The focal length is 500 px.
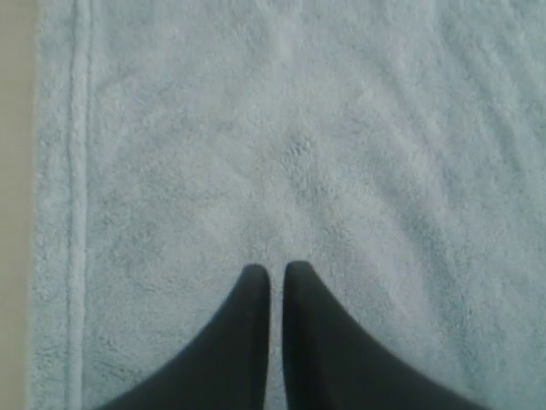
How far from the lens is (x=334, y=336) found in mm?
83

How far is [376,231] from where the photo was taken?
222 mm

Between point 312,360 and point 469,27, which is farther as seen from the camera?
point 469,27

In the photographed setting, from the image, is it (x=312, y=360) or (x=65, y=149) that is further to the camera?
(x=65, y=149)

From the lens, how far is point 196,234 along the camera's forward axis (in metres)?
0.217

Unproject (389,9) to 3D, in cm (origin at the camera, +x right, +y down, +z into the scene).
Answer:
(5.5, -9.2, 23.5)

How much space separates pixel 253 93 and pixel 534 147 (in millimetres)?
132

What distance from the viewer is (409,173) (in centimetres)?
22.6

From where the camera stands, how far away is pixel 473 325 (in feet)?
0.721

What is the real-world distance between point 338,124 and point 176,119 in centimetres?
7.3

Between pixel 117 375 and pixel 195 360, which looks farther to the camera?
pixel 117 375

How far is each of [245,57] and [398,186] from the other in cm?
9.1

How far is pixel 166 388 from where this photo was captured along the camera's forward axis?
6.6 centimetres

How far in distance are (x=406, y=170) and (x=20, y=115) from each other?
0.570 feet

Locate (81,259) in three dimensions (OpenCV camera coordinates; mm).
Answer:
(-80, 23, 213)

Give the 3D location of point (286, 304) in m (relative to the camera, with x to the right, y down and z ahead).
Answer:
(0.003, 0.020, 0.102)

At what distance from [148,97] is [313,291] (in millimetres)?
152

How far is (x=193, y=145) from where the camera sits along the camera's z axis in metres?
0.221

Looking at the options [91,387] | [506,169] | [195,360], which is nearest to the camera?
[195,360]

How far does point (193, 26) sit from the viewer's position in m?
0.227

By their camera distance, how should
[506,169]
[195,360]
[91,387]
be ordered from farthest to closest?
[506,169], [91,387], [195,360]

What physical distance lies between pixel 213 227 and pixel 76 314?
0.216ft

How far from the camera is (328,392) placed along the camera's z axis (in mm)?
65
